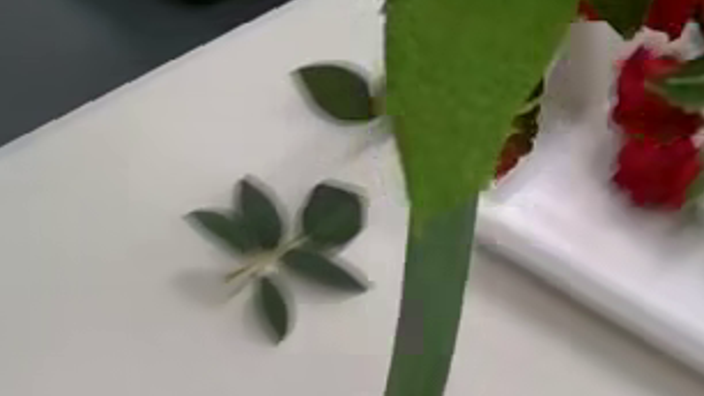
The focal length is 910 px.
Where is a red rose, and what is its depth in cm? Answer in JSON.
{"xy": [649, 173], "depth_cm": 68.3}
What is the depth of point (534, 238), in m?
0.600
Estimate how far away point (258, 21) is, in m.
0.764
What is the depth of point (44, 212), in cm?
53.8
